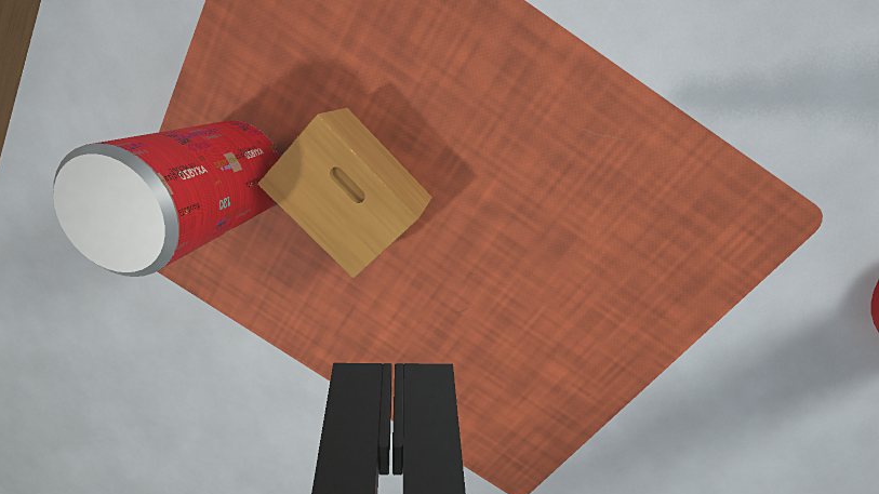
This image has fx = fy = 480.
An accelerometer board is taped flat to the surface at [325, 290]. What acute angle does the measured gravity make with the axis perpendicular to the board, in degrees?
0
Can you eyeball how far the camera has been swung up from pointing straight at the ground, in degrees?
21
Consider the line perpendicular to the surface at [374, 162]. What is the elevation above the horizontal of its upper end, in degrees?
0
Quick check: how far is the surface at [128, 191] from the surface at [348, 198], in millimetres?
109
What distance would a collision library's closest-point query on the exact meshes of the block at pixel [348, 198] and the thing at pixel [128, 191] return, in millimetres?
6
